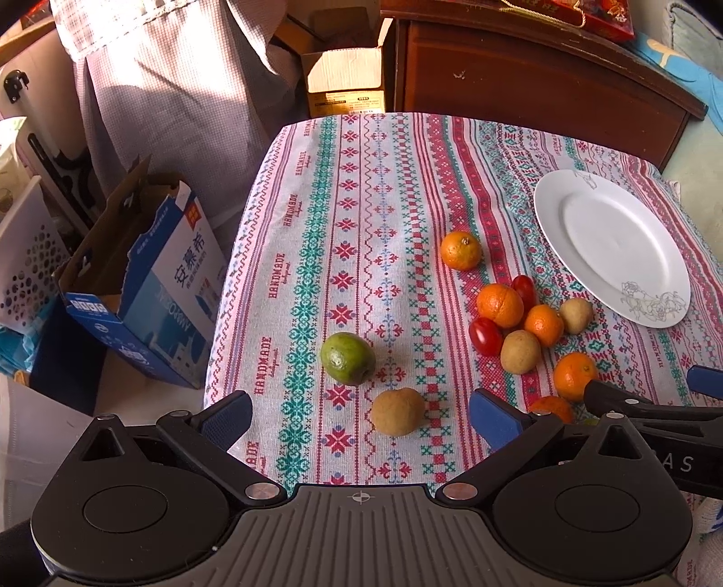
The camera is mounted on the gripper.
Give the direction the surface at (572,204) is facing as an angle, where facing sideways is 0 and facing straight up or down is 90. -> about 82°
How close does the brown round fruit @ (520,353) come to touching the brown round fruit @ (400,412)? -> about 6.2 cm
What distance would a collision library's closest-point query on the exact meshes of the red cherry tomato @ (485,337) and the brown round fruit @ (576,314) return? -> about 5.4 cm
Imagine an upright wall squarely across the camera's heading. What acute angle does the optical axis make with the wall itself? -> about 34°
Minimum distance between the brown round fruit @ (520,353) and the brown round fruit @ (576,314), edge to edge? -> about 4.0 cm
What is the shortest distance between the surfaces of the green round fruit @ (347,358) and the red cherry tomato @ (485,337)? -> about 6.7 cm
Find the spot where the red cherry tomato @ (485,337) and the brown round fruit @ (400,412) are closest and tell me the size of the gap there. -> about 5.7 cm
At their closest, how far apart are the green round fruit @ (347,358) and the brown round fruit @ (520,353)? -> about 8.2 cm
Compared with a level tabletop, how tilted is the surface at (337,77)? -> about 82°
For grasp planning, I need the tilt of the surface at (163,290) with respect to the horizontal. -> about 89°
